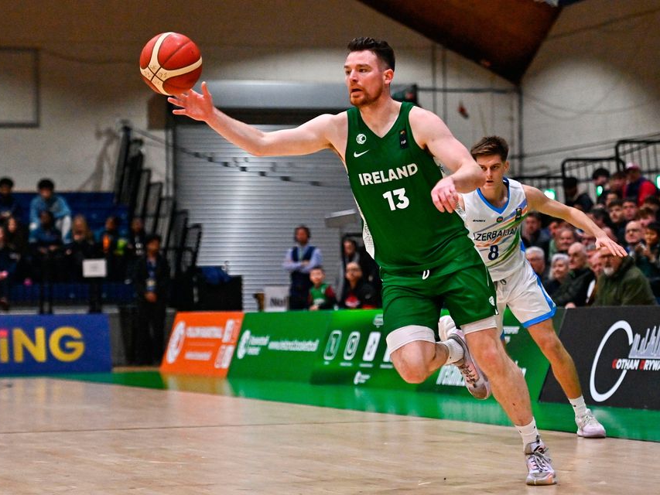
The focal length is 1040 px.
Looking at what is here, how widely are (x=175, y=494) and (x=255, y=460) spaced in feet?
4.12

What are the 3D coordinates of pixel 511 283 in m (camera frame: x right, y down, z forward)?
(1.30, 0.26, 7.50)

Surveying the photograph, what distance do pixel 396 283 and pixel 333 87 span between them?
18802mm

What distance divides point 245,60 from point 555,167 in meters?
7.42

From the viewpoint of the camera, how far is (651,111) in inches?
800

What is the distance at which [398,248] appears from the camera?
556 cm

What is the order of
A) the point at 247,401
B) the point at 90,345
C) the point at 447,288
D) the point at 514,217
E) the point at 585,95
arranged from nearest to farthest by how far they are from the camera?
the point at 447,288 → the point at 514,217 → the point at 247,401 → the point at 90,345 → the point at 585,95

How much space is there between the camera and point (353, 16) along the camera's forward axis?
24.4 metres

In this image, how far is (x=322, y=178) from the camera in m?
24.5

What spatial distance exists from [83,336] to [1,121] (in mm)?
7745

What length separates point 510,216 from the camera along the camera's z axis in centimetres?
717

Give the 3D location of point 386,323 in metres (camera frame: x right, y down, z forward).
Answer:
(0.31, 0.41, 5.63)

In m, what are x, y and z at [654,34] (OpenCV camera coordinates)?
(6.30, -4.13, 20.19)

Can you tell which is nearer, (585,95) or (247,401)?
(247,401)

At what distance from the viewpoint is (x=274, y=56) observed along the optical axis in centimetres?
2409

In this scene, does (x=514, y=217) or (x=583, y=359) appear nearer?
(x=514, y=217)

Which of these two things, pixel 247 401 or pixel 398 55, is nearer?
pixel 247 401

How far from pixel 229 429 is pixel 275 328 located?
658 centimetres

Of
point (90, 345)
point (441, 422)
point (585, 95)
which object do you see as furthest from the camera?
point (585, 95)

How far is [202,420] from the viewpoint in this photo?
8.83 m

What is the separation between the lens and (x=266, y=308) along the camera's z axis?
19.5 metres

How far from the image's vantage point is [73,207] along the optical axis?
880 inches

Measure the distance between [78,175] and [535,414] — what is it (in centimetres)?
1638
